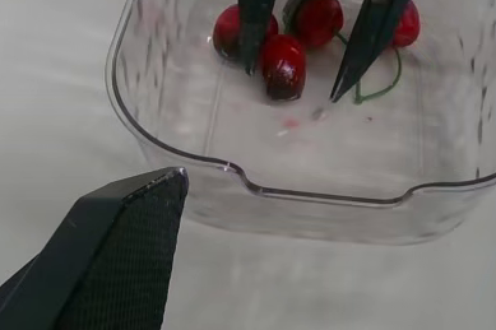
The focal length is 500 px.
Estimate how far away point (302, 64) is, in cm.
23.9
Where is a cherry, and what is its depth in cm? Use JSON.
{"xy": [281, 54], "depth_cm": 23.4}
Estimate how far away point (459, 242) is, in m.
0.225
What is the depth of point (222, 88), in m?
0.253
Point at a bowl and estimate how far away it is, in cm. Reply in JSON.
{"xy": [392, 168], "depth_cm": 24.1}
